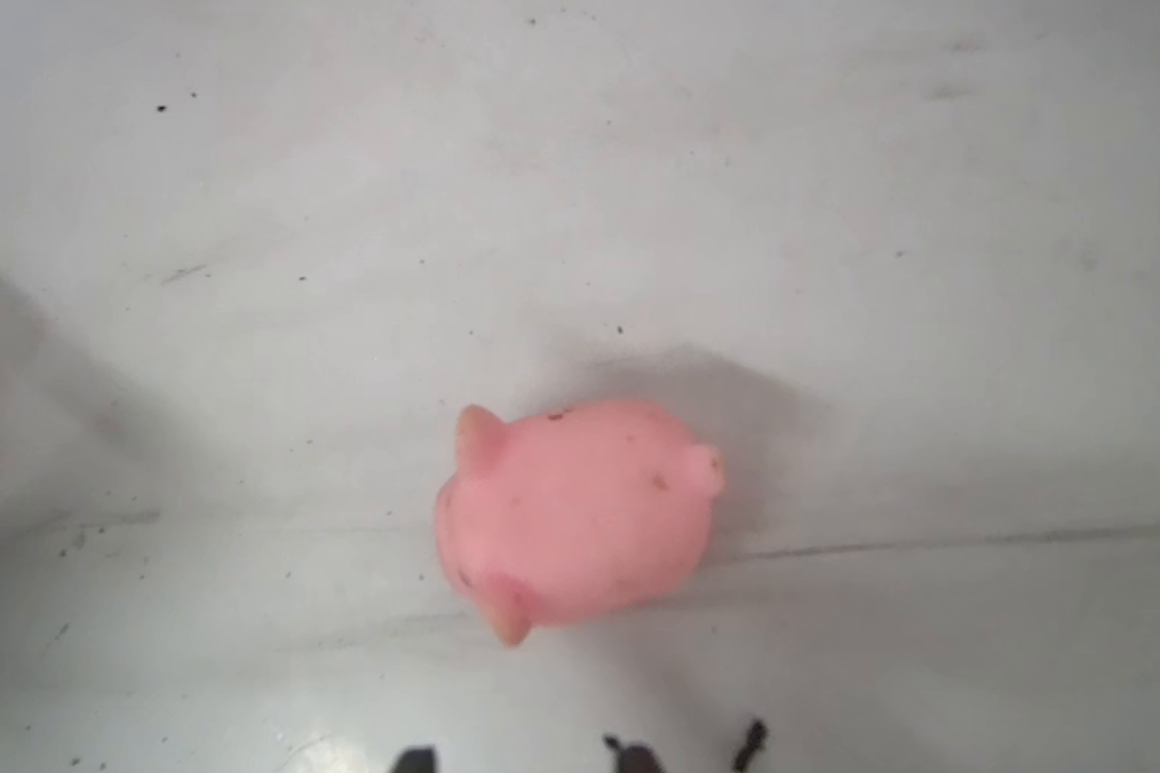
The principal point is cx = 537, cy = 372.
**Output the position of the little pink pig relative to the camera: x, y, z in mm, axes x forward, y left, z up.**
[110, -9, -23]

